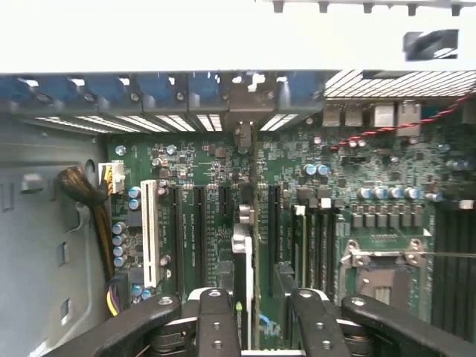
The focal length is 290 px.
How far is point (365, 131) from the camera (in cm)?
23.9
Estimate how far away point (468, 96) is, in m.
0.207
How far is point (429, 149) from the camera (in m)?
0.246
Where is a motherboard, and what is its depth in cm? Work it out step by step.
Position in the image: (344, 212)
Edges: (113, 249), (434, 217)
Span in pixels = √((434 - 113)² + (249 - 217)²) = 323 px
Actual span ≈ 27.2 cm
Depth = focal length × actual span / span in pixels = 290 × 27.2 / 323 = 24.4 cm
